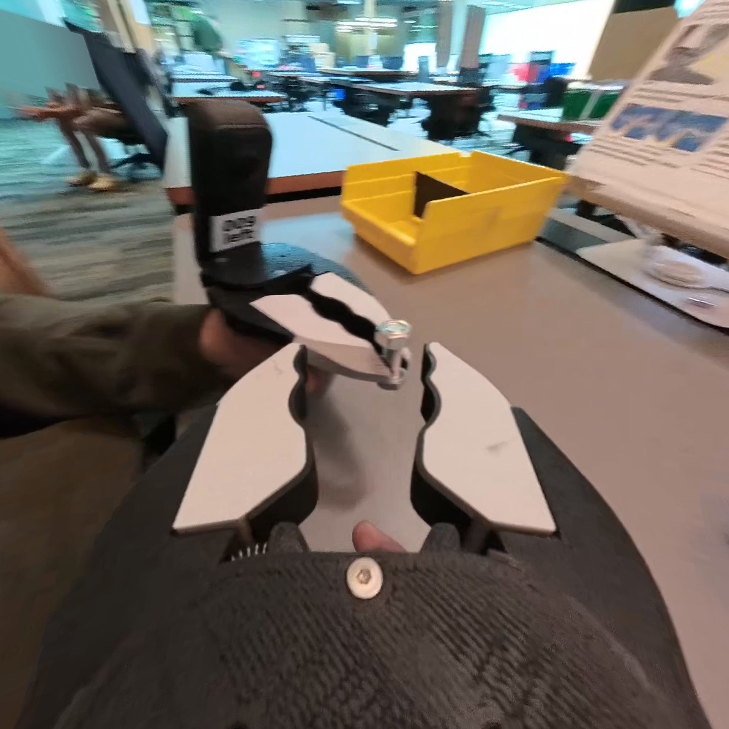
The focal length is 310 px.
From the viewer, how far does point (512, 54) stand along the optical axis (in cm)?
453.7

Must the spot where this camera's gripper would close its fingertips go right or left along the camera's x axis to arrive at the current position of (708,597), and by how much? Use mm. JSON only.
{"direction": "right", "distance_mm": 200}

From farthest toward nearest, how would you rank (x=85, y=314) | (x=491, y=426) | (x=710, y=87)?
(x=710, y=87) > (x=85, y=314) > (x=491, y=426)

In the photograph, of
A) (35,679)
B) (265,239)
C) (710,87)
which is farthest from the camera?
(265,239)

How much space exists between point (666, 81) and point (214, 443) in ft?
2.008

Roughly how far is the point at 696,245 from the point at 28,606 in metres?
0.602

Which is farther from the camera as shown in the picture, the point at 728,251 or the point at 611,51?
the point at 611,51

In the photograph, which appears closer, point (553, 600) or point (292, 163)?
point (553, 600)

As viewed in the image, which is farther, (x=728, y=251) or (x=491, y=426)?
(x=728, y=251)

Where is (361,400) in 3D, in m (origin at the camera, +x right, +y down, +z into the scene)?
(-0.003, 0.033, 0.282)

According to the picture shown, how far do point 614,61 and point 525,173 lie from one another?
1.632m

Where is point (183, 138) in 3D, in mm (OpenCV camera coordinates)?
(-591, -737, 997)

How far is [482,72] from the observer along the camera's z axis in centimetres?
321.6

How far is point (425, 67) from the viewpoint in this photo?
4340 mm

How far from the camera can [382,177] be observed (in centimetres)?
53.3

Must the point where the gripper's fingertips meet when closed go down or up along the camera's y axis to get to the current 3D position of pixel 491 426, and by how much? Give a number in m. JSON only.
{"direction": "down", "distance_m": 0.025}

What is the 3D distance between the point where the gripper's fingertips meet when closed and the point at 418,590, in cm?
10.6

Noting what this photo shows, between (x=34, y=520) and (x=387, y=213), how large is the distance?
58.9 centimetres

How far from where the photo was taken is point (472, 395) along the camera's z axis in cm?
9.6

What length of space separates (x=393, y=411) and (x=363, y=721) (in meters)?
0.237

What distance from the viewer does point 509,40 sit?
4.877 m

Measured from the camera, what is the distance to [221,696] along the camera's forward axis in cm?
3.9

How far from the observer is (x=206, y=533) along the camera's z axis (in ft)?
0.198

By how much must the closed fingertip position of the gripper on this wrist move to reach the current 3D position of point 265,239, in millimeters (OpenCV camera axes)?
(-173, -209, 387)

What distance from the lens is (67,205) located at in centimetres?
278.5

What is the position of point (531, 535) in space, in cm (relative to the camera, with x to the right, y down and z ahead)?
(3.3, 3.4, 6.0)

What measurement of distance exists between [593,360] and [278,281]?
0.324 metres
